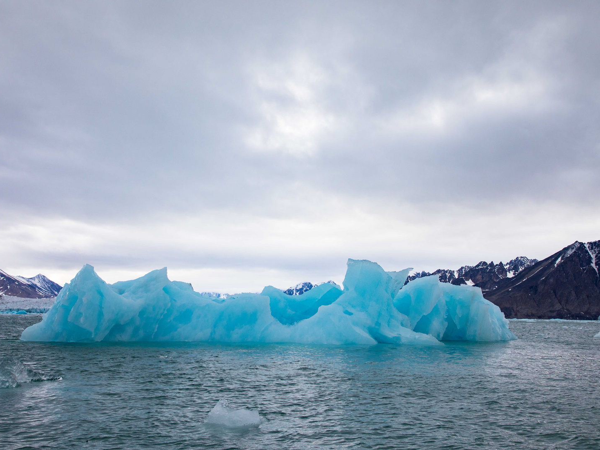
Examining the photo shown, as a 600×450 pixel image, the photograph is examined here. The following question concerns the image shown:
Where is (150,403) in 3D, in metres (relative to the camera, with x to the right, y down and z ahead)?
(-3.93, 4.72, 11.16)

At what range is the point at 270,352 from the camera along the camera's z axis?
23.2 meters

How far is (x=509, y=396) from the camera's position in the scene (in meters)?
12.6

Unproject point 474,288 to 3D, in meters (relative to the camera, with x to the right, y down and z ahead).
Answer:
(12.97, 4.78, 31.60)

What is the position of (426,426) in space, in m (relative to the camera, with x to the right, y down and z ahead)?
(2.79, 4.46, 9.37)

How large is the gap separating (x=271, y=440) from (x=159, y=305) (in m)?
20.6

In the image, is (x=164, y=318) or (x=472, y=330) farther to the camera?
(x=472, y=330)

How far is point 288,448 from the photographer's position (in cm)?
787

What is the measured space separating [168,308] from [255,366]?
41.7 ft

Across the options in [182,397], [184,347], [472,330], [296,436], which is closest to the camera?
[296,436]

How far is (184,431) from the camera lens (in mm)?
8801

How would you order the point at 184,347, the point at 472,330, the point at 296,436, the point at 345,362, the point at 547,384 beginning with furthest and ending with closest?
the point at 472,330, the point at 184,347, the point at 345,362, the point at 547,384, the point at 296,436

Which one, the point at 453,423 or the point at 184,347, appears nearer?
the point at 453,423

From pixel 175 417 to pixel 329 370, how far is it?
8.27 m

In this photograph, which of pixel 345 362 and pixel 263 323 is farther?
pixel 263 323

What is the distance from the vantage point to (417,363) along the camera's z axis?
63.2 feet

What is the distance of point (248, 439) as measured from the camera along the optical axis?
8.37 meters

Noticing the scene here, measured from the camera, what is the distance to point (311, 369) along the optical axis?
55.8ft

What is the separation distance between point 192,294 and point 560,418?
23400 millimetres

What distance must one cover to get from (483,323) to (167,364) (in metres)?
24.7

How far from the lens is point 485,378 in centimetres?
1538

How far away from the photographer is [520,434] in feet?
29.0

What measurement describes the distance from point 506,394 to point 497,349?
49.7ft
